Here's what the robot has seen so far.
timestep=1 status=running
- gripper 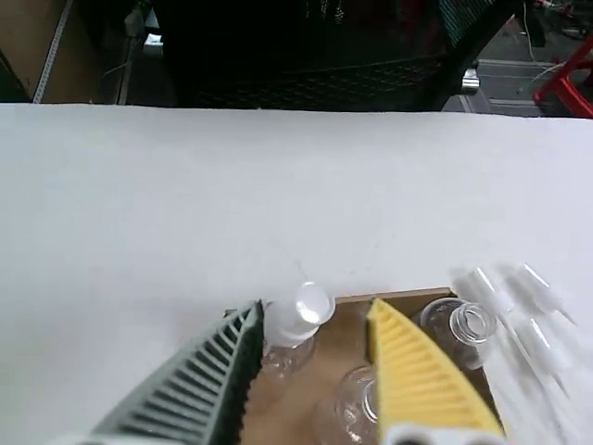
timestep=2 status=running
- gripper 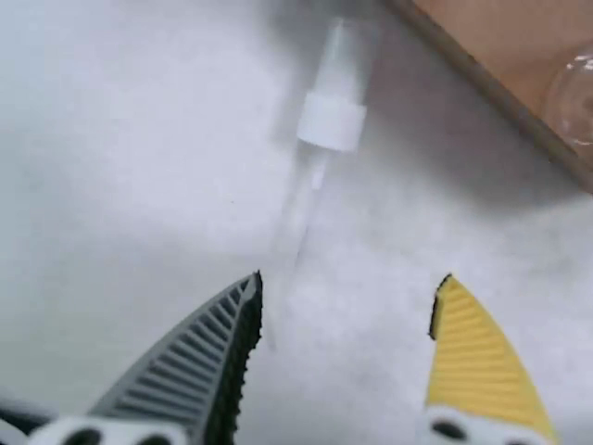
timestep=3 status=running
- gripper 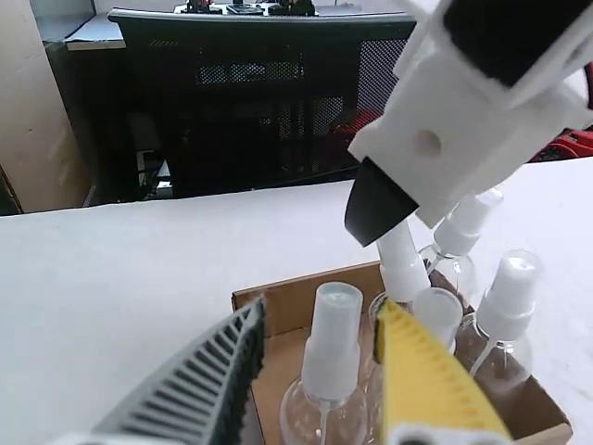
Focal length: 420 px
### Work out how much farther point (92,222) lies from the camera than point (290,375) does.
Roughly 4.1 inches.

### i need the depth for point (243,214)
Roughly 15.8 inches.

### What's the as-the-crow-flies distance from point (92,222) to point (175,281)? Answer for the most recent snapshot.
Roughly 4.3 inches.

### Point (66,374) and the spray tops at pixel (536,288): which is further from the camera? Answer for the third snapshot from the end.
The spray tops at pixel (536,288).

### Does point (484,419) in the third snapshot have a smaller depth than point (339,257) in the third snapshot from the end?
Yes.

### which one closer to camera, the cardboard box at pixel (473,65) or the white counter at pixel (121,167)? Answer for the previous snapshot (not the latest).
The cardboard box.

